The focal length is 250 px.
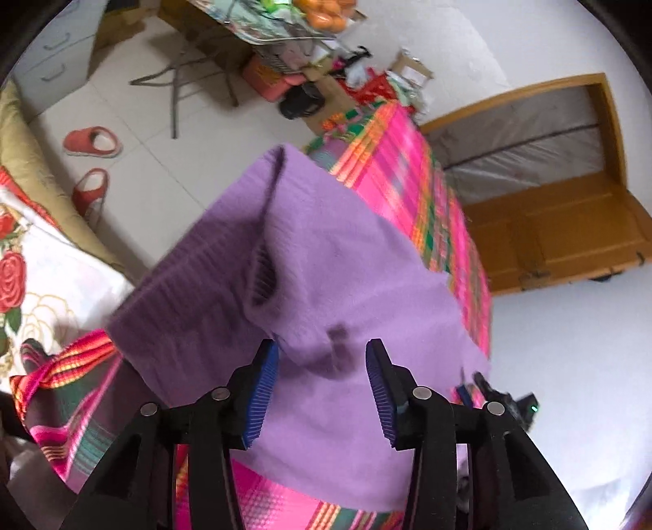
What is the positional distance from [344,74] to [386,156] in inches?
52.04

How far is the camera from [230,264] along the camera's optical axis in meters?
0.133

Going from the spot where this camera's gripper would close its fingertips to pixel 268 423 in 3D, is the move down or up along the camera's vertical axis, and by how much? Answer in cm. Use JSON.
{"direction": "down", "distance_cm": 5.2}

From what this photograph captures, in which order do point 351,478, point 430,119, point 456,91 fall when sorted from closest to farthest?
point 351,478 < point 456,91 < point 430,119

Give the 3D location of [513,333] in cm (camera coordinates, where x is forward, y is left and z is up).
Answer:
(109.5, -106.0, -29.8)

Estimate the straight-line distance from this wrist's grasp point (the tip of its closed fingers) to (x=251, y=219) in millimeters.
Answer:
86

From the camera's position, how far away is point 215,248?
0.424 ft

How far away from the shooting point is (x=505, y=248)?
1.245m

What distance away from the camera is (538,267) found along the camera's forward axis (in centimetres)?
98.1

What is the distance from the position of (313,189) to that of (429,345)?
0.226 m

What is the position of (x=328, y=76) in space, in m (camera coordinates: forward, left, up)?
(1.059, -0.020, 1.130)

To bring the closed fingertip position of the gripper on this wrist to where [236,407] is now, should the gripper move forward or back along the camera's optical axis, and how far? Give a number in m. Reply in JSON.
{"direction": "back", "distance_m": 0.061}

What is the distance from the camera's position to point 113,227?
0.574 m

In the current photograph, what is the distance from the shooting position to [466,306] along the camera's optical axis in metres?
0.484

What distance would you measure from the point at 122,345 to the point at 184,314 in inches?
1.51

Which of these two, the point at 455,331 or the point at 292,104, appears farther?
the point at 292,104

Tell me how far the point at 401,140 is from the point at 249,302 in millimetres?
408

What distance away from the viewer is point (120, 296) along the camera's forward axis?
1.008ft

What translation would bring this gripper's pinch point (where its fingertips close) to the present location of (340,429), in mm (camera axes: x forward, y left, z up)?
(36, -12, -78)

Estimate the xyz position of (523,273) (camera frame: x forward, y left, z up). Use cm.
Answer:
(103.7, -106.4, 3.6)

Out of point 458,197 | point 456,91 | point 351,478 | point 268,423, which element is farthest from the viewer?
point 458,197

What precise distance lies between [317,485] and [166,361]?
142 millimetres

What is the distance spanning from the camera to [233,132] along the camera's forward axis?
94.8cm

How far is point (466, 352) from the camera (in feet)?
1.308

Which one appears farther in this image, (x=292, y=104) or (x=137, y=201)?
(x=292, y=104)

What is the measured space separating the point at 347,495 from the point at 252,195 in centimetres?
25.2

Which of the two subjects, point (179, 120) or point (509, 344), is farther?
point (509, 344)
